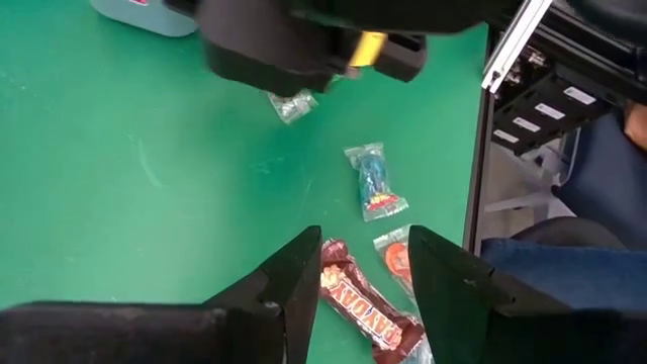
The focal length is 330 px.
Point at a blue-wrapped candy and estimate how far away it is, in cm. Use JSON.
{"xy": [382, 203], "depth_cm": 27.4}
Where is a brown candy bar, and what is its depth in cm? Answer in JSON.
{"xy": [394, 330], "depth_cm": 23.1}
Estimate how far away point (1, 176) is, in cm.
21.4
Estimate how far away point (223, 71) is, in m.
0.132
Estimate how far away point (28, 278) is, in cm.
20.1
